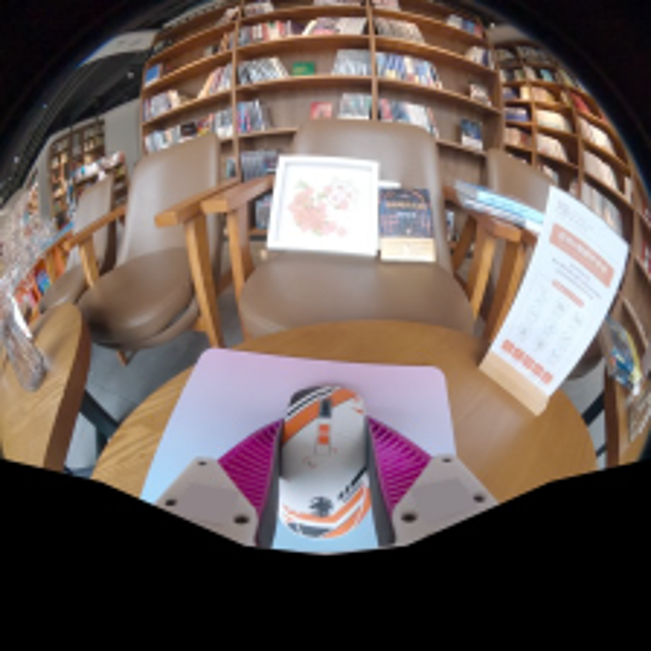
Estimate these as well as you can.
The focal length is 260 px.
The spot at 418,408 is 0.0cm above the table.
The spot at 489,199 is 13.7cm above the table.
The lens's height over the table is 20.3cm.
